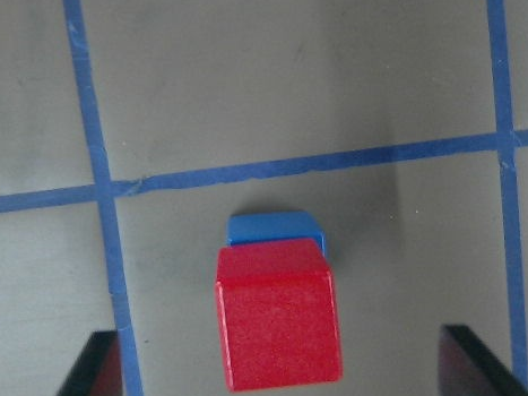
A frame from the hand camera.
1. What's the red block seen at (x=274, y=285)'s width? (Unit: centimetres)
Roughly 4.8 centimetres.
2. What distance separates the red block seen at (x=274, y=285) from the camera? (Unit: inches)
Roughly 8.4 inches.
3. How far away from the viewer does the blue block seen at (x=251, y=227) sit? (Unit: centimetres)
Roughly 27.9 centimetres.
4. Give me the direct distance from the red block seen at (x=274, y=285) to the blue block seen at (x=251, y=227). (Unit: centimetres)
Roughly 6.8 centimetres.
